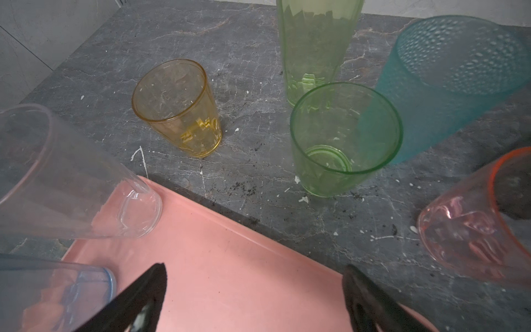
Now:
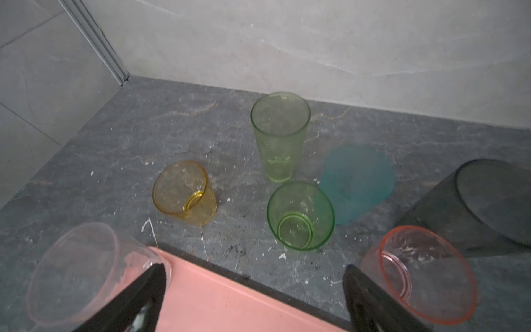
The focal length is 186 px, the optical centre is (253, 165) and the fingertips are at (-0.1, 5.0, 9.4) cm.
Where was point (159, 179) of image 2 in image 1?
[143, 80]
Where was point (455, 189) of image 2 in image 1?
out of view
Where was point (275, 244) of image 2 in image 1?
[295, 185]
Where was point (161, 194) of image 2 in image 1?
[143, 98]
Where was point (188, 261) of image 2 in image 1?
[182, 196]
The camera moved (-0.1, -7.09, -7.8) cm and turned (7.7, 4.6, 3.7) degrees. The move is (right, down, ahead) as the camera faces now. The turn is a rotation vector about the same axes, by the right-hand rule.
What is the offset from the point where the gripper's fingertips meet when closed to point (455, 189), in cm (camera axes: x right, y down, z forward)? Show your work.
Match in image 1: out of view, so can't triangulate
Depth by eye ≈ 18.0 cm
Right of the camera ≈ 19.6 cm
Down from the camera ≈ 2.1 cm
Offset = (right, down, depth) - fingertips = (19.6, 2.1, 18.0) - (-0.1, 5.0, 9.4) = (19.7, -2.9, 8.6) cm
Between the fingers? no
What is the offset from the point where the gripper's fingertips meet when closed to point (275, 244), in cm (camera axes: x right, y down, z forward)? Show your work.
Match in image 1: (295, 185)
Lens distortion: small, but non-square pixels can throw off triangulation
Depth by eye ≈ 30.3 cm
Right of the camera ≈ 3.6 cm
Down from the camera ≈ 12.0 cm
Offset = (right, down, depth) - fingertips = (3.6, 12.0, 30.3) - (-0.1, 5.0, 9.4) = (3.7, 7.0, 20.9) cm
Between the fingers? no
